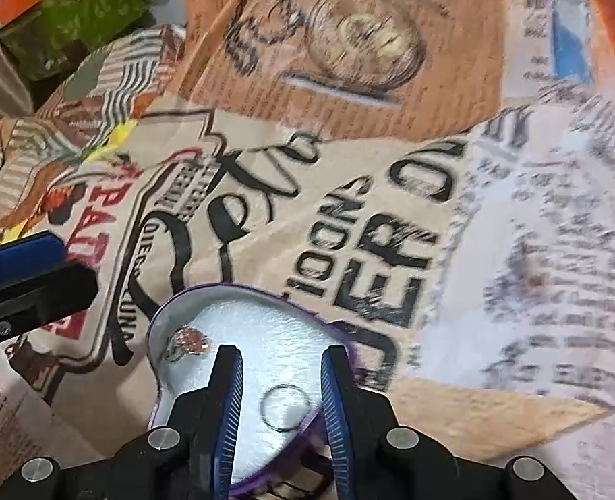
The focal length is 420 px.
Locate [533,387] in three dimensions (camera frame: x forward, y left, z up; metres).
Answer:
(0.150, -0.096, -0.057)

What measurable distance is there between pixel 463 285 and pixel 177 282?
0.158 metres

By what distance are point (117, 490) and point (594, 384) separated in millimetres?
171

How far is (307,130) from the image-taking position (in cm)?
38.6

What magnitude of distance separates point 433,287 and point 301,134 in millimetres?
234

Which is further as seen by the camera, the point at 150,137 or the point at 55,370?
the point at 150,137

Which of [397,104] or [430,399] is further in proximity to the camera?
[397,104]

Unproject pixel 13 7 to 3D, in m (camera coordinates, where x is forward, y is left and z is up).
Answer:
(0.945, 0.950, 0.816)

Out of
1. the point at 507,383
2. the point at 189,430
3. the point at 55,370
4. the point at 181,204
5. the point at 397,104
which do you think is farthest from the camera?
the point at 397,104

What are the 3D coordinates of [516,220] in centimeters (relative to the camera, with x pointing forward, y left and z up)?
(21.7, -12.0, 1.7)

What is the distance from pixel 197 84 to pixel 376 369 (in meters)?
0.360

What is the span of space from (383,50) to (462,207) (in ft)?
0.845

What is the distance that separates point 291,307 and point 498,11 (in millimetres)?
500

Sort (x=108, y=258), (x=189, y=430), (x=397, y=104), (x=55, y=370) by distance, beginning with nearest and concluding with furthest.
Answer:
(x=189, y=430) < (x=55, y=370) < (x=108, y=258) < (x=397, y=104)

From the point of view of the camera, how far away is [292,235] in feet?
0.772

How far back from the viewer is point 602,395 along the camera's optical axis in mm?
132

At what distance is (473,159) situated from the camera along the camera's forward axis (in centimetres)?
24.4

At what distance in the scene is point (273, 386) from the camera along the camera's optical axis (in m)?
0.177

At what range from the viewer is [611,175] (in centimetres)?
22.7

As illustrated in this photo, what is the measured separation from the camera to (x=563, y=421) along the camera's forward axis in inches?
5.16

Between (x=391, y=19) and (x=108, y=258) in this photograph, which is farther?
(x=391, y=19)

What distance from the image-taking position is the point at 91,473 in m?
0.066

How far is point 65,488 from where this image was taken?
60mm
